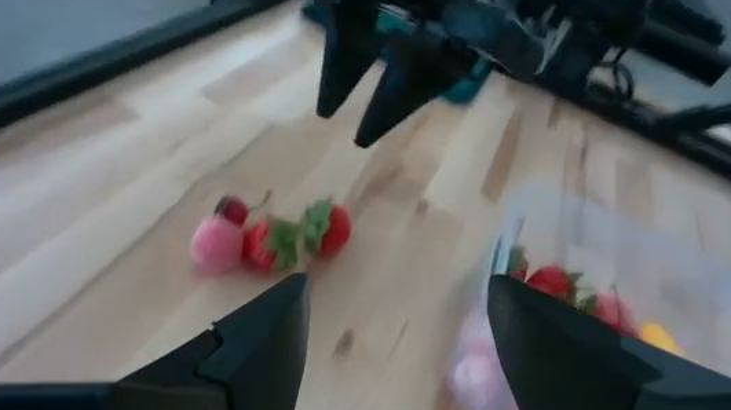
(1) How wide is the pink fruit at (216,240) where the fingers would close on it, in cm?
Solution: 3 cm wide.
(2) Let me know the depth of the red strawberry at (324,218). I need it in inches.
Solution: About 12 in from the camera.
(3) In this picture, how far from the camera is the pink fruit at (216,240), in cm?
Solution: I'd estimate 26 cm.
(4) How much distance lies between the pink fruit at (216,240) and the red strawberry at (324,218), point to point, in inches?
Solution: 3 in
